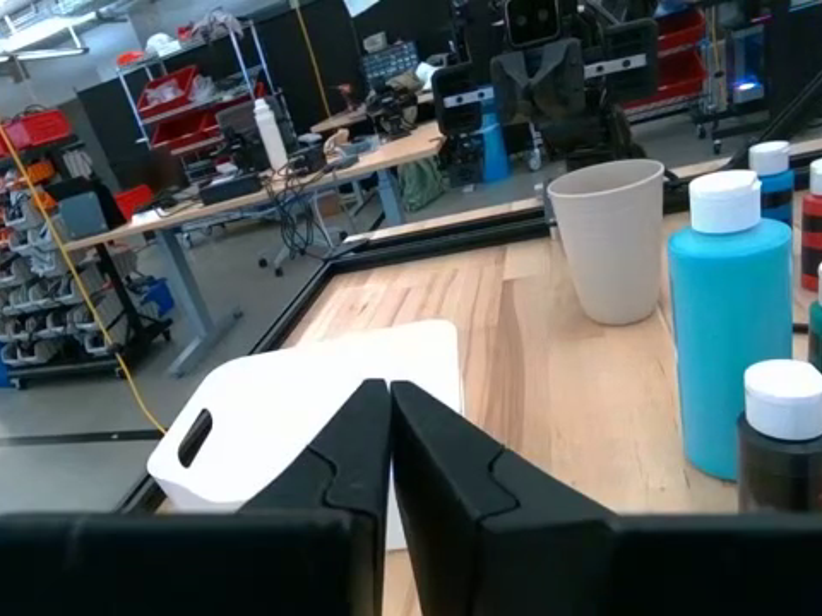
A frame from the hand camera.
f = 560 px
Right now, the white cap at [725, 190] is 218 mm from the gripper tips.
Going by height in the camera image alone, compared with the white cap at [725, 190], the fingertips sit lower.
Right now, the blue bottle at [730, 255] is 215 mm from the gripper tips.
